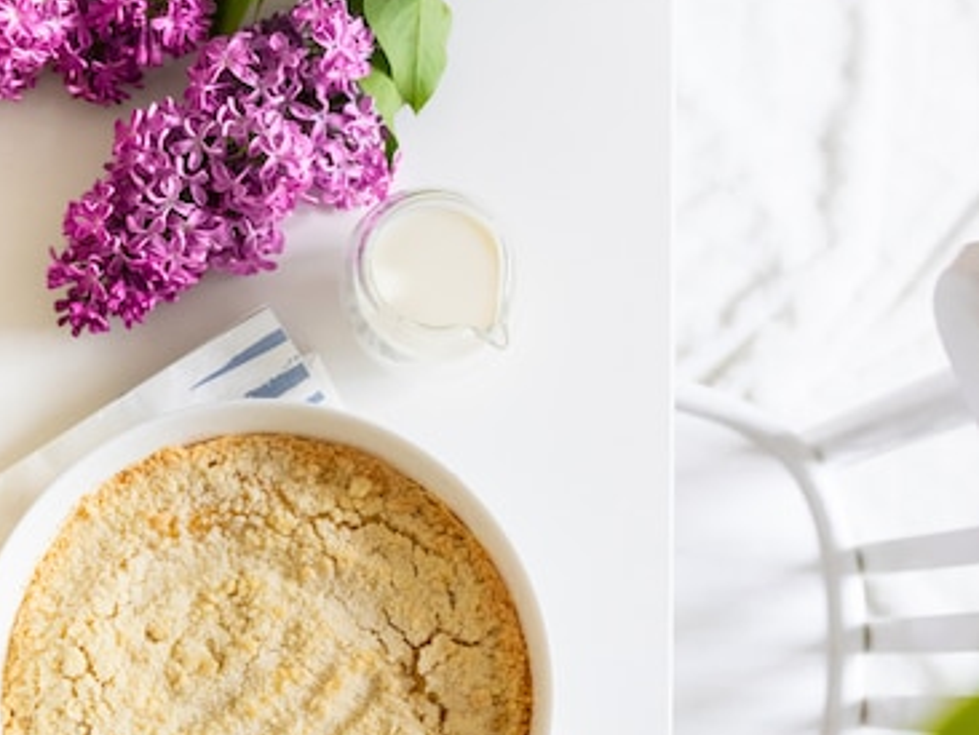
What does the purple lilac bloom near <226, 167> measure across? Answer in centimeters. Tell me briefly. Edge to edge, the purple lilac bloom near <226, 167> spans 8 cm.
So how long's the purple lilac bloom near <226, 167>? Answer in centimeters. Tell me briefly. The estimate for the length of the purple lilac bloom near <226, 167> is 18 cm.
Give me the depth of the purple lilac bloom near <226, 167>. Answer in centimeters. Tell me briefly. The range from the camera to the purple lilac bloom near <226, 167> is 119 cm.
